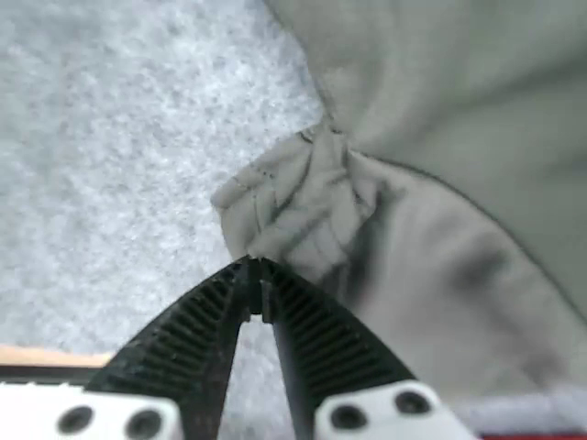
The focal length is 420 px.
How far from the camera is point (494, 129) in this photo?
10.4 centimetres

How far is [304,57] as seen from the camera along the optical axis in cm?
10.5

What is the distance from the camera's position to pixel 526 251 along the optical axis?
0.120 meters

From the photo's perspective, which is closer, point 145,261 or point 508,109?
point 508,109

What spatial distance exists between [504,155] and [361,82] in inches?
1.63

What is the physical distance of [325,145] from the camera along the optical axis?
0.112 metres

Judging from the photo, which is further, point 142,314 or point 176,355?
point 142,314

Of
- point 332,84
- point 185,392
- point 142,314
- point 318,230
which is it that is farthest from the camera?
point 142,314

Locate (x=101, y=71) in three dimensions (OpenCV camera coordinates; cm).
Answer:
(-4.9, -3.8, 11.0)

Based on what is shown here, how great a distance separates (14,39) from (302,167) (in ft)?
0.268

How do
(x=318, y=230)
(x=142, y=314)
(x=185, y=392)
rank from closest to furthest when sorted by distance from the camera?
(x=185, y=392) → (x=318, y=230) → (x=142, y=314)

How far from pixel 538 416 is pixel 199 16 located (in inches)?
7.59

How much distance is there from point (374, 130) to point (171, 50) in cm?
5.5

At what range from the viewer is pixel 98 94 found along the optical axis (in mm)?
114

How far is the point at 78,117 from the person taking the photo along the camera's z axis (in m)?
0.117

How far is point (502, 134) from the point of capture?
105mm

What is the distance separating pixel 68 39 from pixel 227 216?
6.2 centimetres

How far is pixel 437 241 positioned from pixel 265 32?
7.4cm

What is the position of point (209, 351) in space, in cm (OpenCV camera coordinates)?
(-1.7, 3.1, 9.3)

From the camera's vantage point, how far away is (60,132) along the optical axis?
12.0 centimetres

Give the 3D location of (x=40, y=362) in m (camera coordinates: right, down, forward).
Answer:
(-0.102, 0.061, 0.172)

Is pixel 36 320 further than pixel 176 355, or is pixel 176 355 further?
pixel 36 320

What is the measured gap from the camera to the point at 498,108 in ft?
0.333
